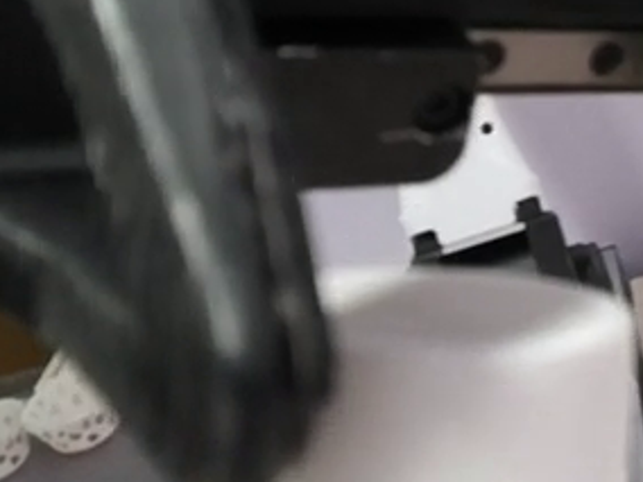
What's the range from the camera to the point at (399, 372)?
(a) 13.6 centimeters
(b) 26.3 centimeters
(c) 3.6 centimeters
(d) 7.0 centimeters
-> d
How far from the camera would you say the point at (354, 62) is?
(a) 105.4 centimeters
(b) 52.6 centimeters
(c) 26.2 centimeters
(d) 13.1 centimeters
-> d
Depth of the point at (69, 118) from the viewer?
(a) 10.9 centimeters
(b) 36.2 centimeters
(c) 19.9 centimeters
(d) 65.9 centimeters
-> a
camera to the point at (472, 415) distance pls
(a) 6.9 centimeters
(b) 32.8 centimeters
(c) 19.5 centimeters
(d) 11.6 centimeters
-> a
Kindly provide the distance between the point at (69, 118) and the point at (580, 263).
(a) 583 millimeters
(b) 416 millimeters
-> b
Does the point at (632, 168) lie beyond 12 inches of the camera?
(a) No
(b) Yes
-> b
